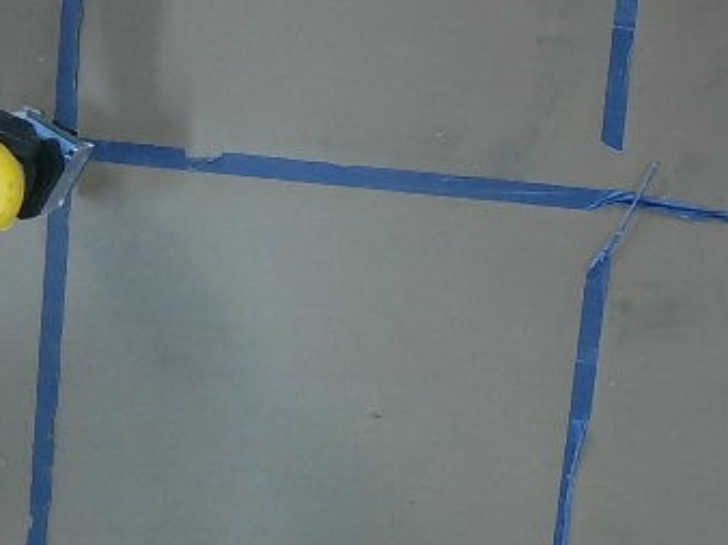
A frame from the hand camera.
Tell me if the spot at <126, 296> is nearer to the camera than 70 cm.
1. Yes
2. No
1.
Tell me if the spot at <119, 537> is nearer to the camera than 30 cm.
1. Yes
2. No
2.
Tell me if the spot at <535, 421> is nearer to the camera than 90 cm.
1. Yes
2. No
1.
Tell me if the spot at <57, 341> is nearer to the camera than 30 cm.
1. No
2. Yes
1.
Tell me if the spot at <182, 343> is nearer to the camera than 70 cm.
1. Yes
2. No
1.
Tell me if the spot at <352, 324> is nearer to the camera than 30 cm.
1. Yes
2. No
2.
